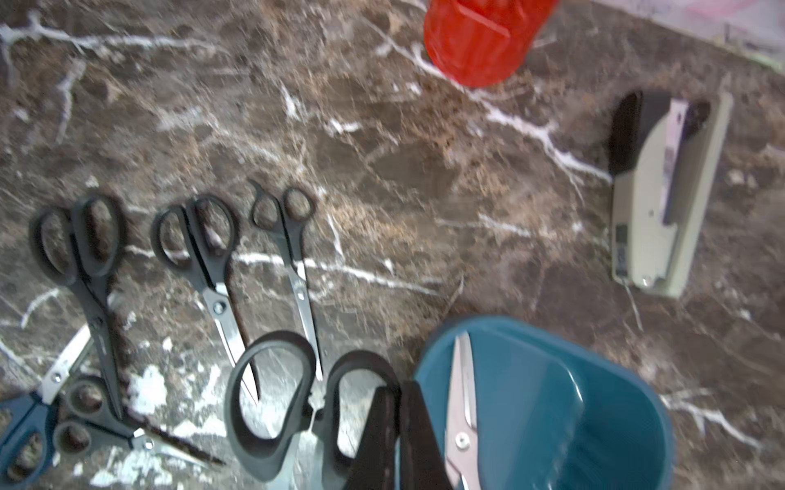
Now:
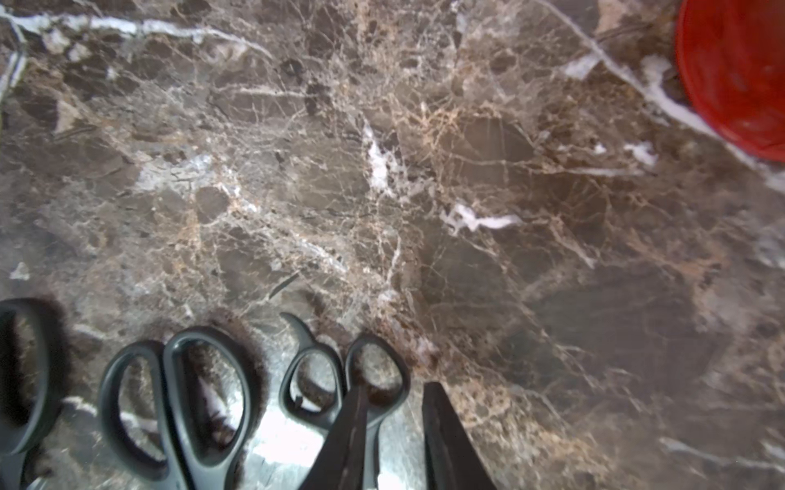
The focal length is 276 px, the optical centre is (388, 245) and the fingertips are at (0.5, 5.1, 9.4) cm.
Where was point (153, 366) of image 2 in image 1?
[180, 214]
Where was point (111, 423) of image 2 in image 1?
[158, 249]
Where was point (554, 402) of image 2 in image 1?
[386, 210]
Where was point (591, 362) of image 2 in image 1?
[401, 189]
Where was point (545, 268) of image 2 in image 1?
[376, 147]
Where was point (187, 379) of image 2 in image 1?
[199, 223]
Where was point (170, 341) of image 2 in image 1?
[188, 203]
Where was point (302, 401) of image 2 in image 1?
[261, 224]
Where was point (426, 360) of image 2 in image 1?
[323, 199]
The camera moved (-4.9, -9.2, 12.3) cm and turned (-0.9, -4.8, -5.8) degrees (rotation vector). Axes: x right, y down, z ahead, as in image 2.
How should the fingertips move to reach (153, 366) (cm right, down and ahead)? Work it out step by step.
Same point in image 1: (180, 214)
Lens distortion: small
Corrected for the turn = (180, 214) rotated by (0.9, 4.8, 5.8) degrees = (218, 193)
Shift in y = 193 − 366 = -173 px
Pixels from centre = 193 − 245 = -52 px
Depth = (focal length × move down − pixels from centre × move ahead) ÷ shift = (276 × (-9.2) − (-52) × 12.3) ÷ (-173) = (-2539.2 − (-639.6)) ÷ (-173) = -1899.6 ÷ (-173) = 11.0 cm
Right of the camera ≈ -9.4 cm
Down from the camera ≈ 4.5 cm
From the fingertips = (right, down, depth) − fingertips = (-9.4, 4.5, 11.0) − (0.5, 5.1, 9.4) = (-9.9, -0.6, 1.6) cm
Would closing now pinch that exact spot? no
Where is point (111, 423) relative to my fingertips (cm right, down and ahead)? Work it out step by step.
Same point in image 1: (158, 249)
Lens distortion: small
Corrected for the turn = (158, 249) rotated by (0.9, 4.8, 5.8) degrees = (195, 224)
Shift in y = 224 − 423 = -199 px
Pixels from centre = 224 − 245 = -21 px
Depth = (focal length × move down − pixels from centre × move ahead) ÷ shift = (276 × (-9.2) − (-21) × 12.3) ÷ (-199) = (-2539.2 − (-258.3)) ÷ (-199) = -2280.9 ÷ (-199) = 11.5 cm
Right of the camera ≈ -11.6 cm
Down from the camera ≈ 7.0 cm
From the fingertips = (right, down, depth) − fingertips = (-11.6, 7.0, 11.5) − (0.5, 5.1, 9.4) = (-12.1, 1.9, 2.1) cm
Would closing now pinch that exact spot? no
